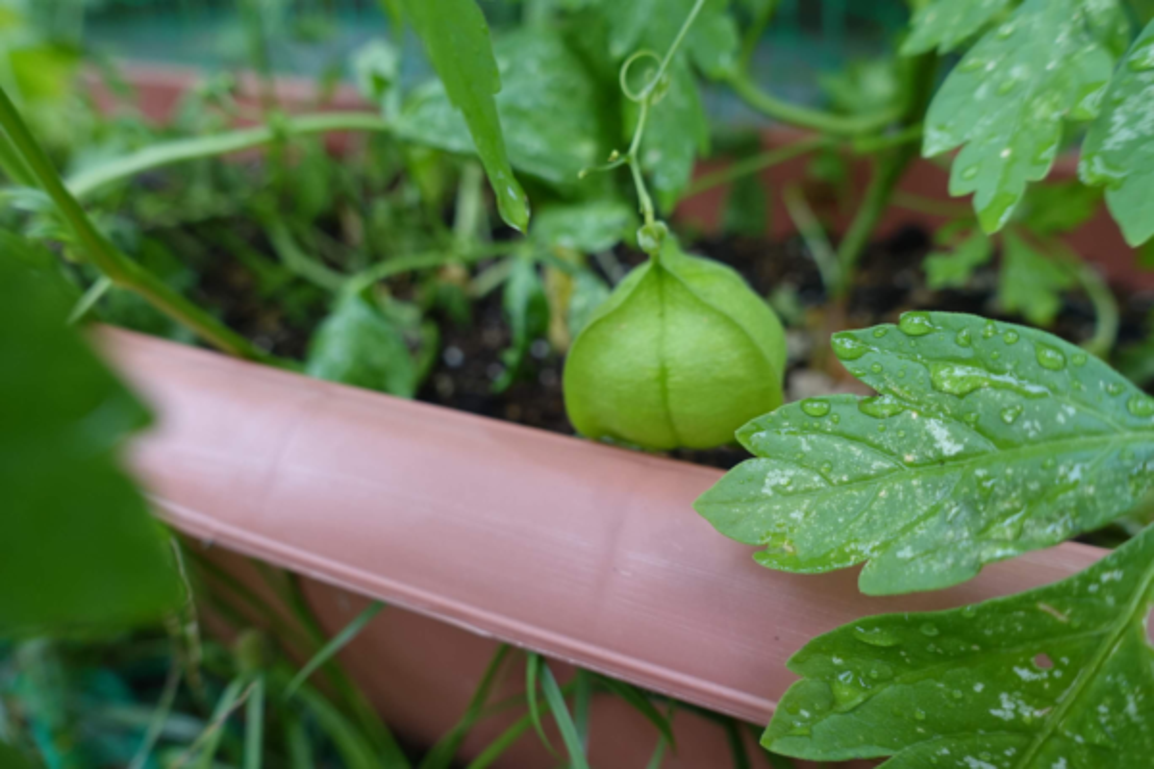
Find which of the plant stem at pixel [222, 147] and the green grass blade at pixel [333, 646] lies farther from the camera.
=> the plant stem
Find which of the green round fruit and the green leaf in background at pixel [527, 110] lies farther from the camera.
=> the green leaf in background
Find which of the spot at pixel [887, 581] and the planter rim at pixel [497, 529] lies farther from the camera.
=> the planter rim at pixel [497, 529]
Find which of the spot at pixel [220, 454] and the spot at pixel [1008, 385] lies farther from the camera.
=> the spot at pixel [220, 454]
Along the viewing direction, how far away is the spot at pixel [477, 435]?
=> 13.9 cm
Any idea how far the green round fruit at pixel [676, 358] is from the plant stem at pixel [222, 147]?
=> 11.5 cm
